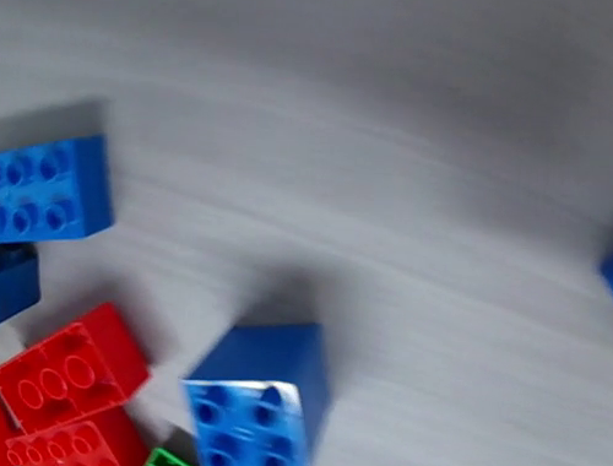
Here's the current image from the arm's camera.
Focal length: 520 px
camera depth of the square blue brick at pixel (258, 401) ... 12.5cm
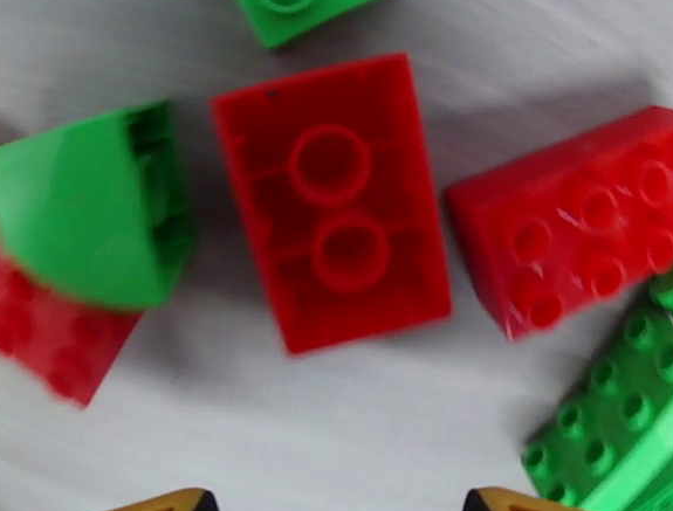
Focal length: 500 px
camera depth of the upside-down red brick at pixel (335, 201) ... 8.0cm
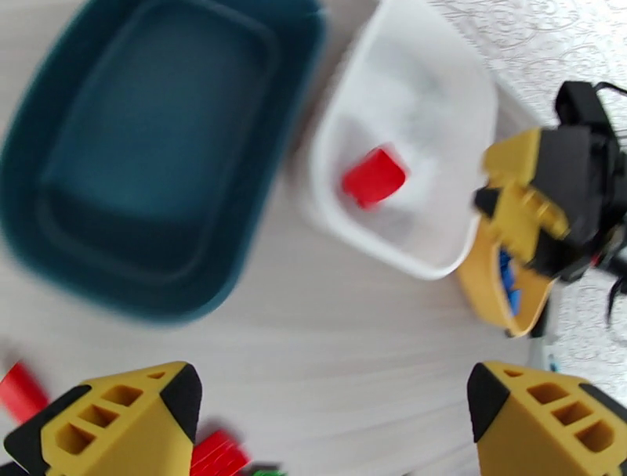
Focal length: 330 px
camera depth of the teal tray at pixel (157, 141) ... 20.1cm
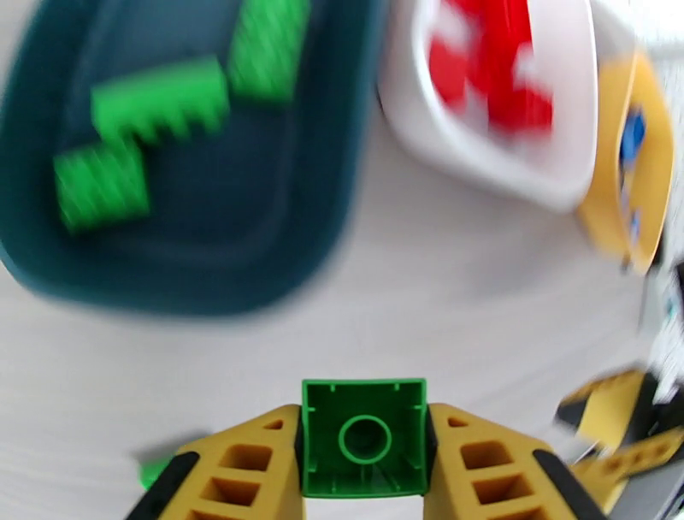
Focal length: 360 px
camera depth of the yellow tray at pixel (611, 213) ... 23.9cm
